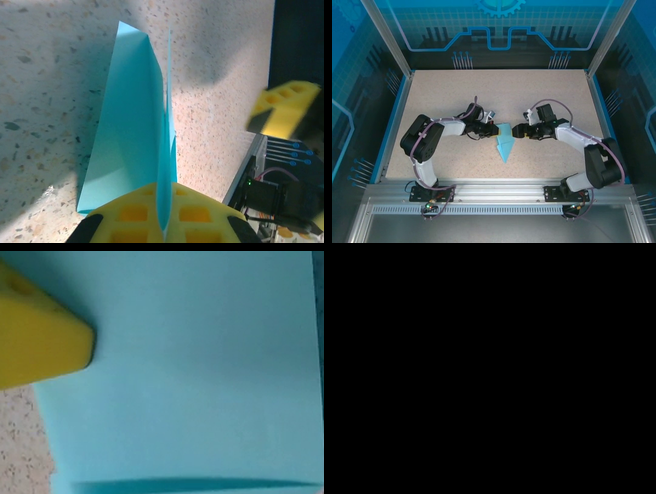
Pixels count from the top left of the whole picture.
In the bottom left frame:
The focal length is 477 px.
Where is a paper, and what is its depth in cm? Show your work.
Location: (183, 334)
Opposite edges: (43, 424), (321, 362)
Size in pixels = sqrt((321 - 43)^2 + (424 - 362)^2) = 285 px
Real size ≈ 9.7 cm
Distance from the camera = focal length * real size / size in pixels = 477 * 9.7 / 285 = 16.2 cm
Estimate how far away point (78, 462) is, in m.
0.176
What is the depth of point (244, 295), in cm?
14.3
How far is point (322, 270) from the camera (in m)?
0.149
